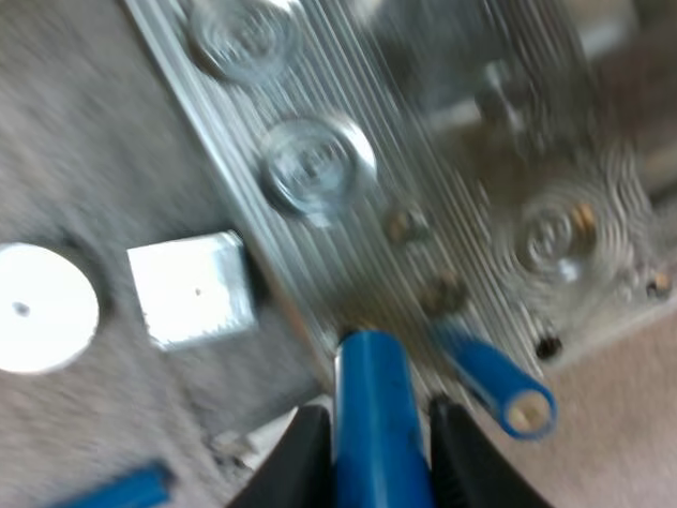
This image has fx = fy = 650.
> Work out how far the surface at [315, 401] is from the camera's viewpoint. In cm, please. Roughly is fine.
Approximately 28 cm
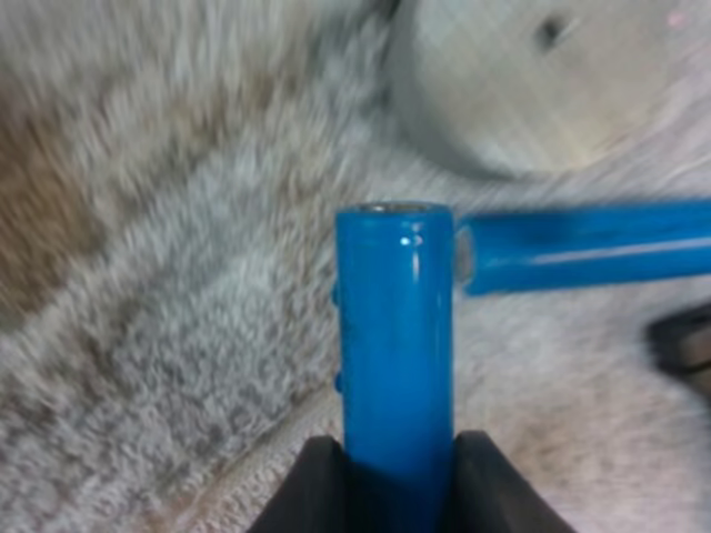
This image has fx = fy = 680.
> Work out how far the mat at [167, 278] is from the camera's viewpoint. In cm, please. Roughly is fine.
Approximately 14 cm
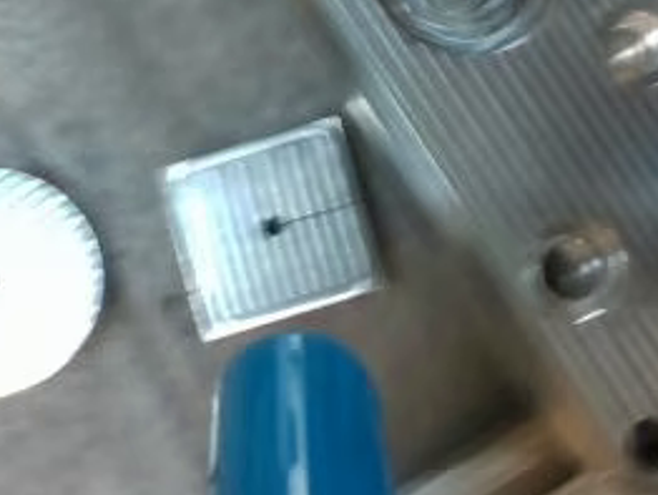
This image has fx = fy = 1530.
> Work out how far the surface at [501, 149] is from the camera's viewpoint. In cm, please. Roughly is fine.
Approximately 31 cm
